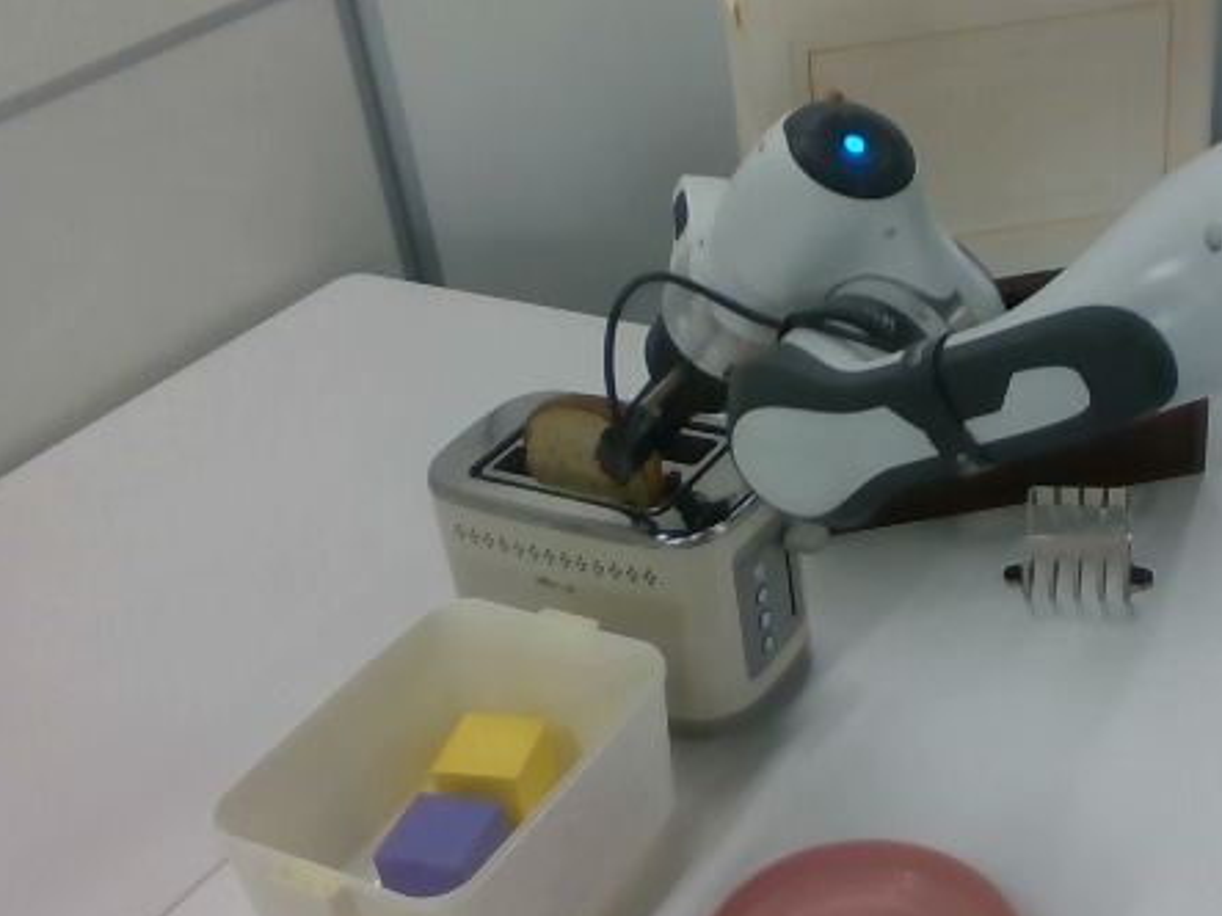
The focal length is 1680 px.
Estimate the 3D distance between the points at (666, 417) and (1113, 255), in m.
0.38
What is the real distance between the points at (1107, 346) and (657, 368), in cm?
36.8
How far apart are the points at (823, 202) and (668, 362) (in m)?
0.20
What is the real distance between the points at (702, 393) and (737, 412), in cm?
16.2
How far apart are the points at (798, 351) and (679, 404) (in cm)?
19.5
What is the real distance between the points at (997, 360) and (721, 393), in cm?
29.2
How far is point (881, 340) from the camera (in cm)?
84.8
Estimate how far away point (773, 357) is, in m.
0.85
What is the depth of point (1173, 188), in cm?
72.9
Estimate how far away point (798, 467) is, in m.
0.83
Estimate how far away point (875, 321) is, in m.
0.86
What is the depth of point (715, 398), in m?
1.01
